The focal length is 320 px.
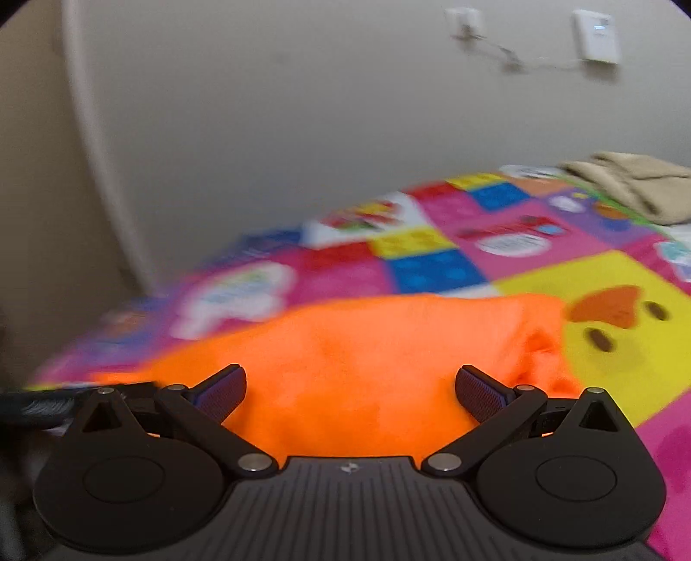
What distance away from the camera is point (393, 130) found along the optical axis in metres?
0.789

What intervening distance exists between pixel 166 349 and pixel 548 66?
98.8 cm

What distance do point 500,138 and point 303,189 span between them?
23.09 inches

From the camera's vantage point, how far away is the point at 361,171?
87.1 centimetres

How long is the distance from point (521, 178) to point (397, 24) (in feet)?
1.711

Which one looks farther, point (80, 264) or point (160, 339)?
point (80, 264)

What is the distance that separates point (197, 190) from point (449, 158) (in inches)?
32.65

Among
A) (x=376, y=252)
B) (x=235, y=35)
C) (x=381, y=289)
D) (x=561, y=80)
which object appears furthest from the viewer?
(x=235, y=35)

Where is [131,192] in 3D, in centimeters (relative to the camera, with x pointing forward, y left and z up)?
(106.7, 91.1, 41.8)

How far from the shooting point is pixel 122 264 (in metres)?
1.117

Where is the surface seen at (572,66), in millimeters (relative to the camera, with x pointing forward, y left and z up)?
(538, -570, 593)

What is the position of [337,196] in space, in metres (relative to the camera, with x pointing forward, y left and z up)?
(0.925, 0.046, 0.288)

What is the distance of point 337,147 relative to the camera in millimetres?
848

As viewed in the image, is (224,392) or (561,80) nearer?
(224,392)

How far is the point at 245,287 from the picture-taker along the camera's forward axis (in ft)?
1.260

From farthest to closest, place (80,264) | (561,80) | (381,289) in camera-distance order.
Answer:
1. (80,264)
2. (561,80)
3. (381,289)

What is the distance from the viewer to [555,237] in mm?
352

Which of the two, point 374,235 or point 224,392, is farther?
point 374,235

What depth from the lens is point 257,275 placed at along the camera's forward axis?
1.332ft

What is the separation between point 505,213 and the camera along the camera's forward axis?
441 mm

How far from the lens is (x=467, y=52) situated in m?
0.616

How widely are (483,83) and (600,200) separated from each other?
45.9 centimetres

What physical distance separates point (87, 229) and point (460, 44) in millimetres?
1397
